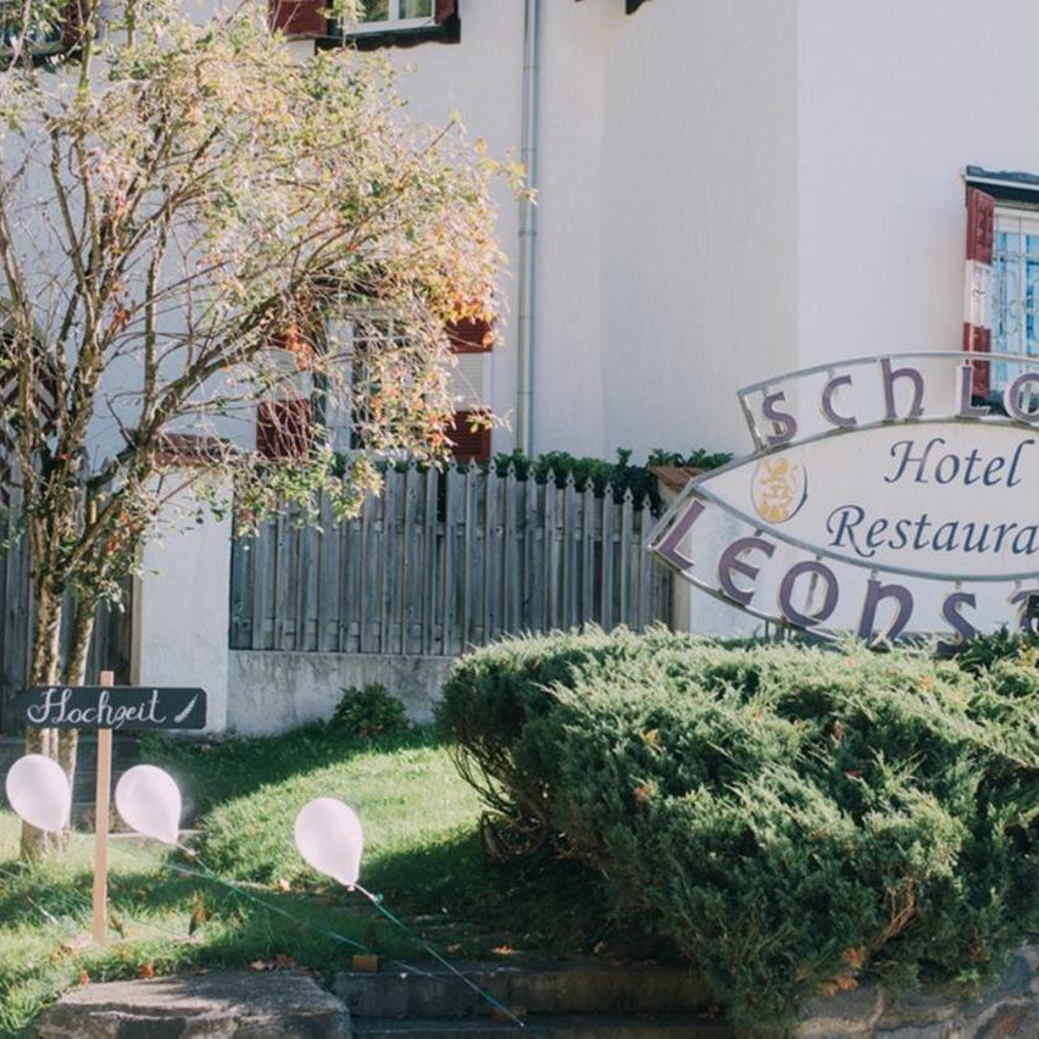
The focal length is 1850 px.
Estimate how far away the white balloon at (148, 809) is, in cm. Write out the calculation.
Endpoints: (148, 764), (148, 837)
Actual size ≈ 28.1 cm
Apparent size = 837 − 764 = 73 px
Depth = focal length × actual size ÷ apparent size = 1850 × 28.1 ÷ 73 = 712.1 cm
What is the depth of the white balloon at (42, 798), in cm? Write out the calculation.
Endpoints: (38, 754), (38, 829)
Actual size ≈ 29.9 cm
Apparent size = 829 − 754 = 75 px
Depth = focal length × actual size ÷ apparent size = 1850 × 29.9 ÷ 75 = 737.5 cm
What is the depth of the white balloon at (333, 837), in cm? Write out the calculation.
Endpoints: (331, 797), (331, 879)
Actual size ≈ 30.7 cm
Apparent size = 879 − 797 = 82 px
Depth = focal length × actual size ÷ apparent size = 1850 × 30.7 ÷ 82 = 692.6 cm
